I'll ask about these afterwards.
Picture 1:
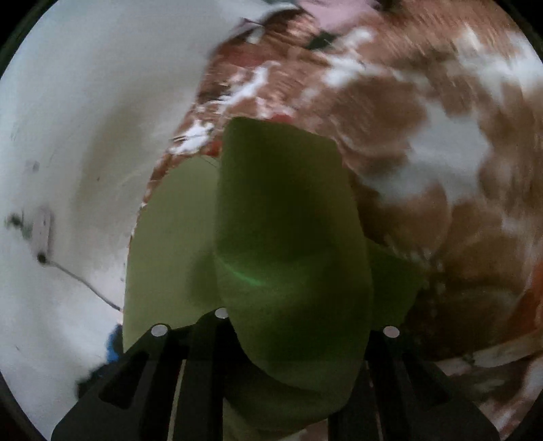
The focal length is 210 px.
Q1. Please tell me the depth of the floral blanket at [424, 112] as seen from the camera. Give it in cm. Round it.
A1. around 14cm

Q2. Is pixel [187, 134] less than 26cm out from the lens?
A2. no

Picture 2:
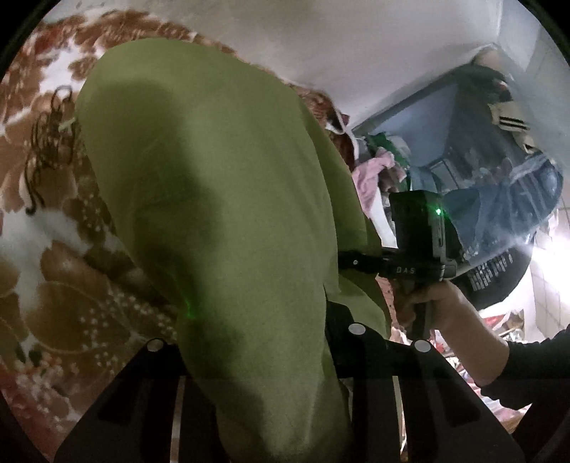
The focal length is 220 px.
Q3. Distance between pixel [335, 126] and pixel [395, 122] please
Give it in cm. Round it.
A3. around 52cm

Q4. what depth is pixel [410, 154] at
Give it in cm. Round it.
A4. around 120cm

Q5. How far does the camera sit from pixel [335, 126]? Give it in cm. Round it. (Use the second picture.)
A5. around 77cm

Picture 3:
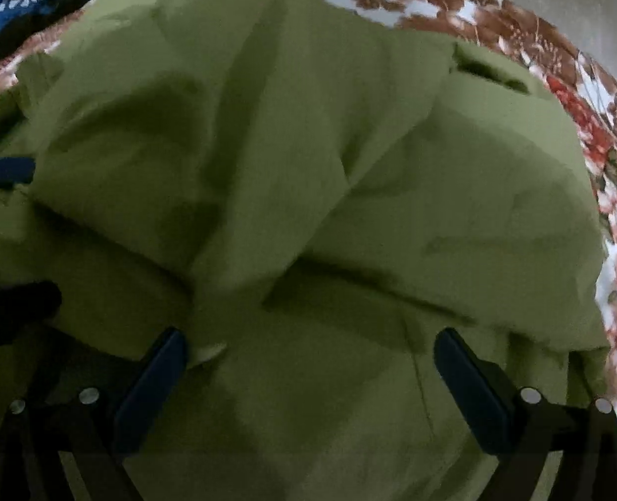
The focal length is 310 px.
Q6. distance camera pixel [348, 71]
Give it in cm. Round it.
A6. around 15cm

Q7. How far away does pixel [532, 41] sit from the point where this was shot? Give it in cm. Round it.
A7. around 30cm

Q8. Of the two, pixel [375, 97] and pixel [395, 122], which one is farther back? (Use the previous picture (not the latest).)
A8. pixel [395, 122]

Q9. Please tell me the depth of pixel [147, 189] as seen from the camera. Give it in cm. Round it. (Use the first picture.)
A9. around 51cm

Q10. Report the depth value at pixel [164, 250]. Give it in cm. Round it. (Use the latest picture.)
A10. around 12cm

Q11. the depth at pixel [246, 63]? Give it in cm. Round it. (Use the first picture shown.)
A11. around 45cm

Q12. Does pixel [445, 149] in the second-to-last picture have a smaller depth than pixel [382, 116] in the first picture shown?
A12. no

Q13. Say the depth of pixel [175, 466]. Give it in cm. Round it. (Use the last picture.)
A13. around 9cm

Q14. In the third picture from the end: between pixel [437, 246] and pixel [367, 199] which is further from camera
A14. pixel [367, 199]

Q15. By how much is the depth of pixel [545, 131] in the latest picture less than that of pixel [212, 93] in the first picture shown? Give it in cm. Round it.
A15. 29cm

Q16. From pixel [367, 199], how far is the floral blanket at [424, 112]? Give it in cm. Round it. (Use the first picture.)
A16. around 11cm

